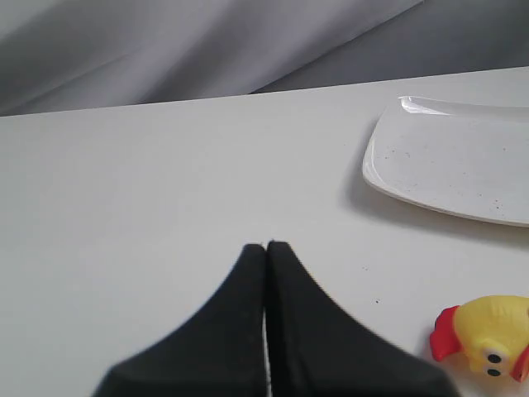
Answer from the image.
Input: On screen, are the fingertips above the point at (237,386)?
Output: Yes.
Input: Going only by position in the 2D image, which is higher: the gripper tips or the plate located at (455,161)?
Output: The plate located at (455,161).
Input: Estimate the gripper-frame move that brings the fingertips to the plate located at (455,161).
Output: Right 205 mm, down 65 mm, forward 321 mm.
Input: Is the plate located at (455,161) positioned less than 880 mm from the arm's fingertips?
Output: Yes.
